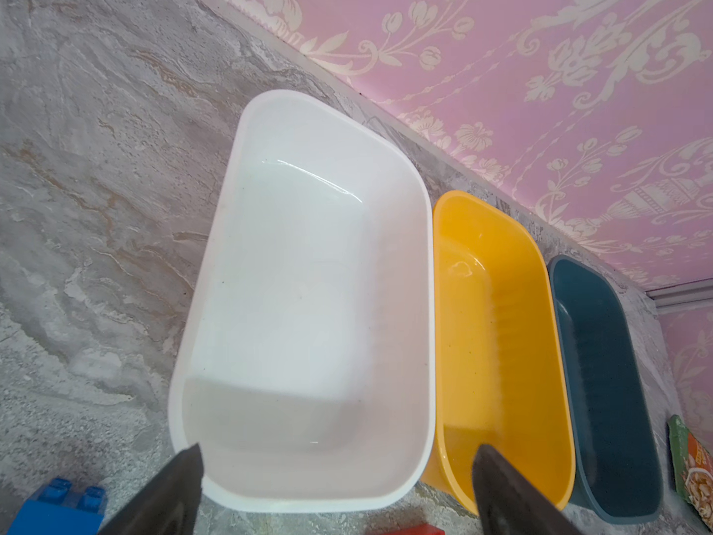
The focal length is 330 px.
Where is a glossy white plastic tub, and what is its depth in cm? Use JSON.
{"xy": [300, 395], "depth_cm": 24.5}
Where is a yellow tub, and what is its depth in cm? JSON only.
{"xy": [501, 381], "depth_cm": 35.1}
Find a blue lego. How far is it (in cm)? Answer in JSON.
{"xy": [57, 522], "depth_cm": 14.5}
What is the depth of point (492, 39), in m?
0.331
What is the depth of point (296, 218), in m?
0.284
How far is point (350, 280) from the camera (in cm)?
29.6
